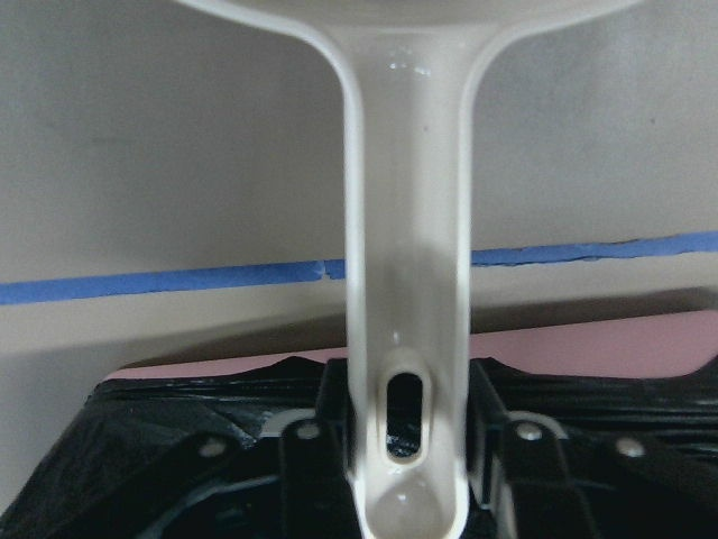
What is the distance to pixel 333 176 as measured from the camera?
198 mm

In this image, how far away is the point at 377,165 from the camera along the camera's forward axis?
0.459 ft

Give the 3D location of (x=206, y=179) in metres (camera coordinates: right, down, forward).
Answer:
(-0.058, -0.033, 0.192)

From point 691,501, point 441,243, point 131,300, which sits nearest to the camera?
point 691,501

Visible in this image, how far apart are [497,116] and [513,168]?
0.072 feet

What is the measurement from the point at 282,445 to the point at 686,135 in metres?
0.20

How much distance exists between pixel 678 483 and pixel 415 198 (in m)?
0.09

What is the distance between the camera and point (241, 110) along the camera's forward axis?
18.5cm

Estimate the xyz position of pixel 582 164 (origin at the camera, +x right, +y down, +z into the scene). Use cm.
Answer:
(8.8, -4.1, 20.8)

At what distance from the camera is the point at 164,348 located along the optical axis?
8.38 inches

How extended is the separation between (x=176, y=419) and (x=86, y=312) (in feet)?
0.26

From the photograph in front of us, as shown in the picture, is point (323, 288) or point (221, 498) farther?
point (323, 288)

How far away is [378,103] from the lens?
0.14m

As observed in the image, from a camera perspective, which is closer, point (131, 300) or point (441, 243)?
point (441, 243)

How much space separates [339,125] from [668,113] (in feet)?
0.43

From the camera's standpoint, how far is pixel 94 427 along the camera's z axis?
150 mm

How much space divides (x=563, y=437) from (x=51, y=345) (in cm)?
19.4

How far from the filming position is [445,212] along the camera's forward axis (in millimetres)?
141

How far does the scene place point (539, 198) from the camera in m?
0.21

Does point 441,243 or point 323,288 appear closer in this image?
point 441,243

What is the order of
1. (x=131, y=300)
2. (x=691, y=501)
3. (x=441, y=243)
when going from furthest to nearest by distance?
(x=131, y=300) → (x=441, y=243) → (x=691, y=501)

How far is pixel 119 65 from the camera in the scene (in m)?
0.17

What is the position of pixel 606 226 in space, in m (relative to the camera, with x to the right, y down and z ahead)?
(0.102, -0.018, 0.219)
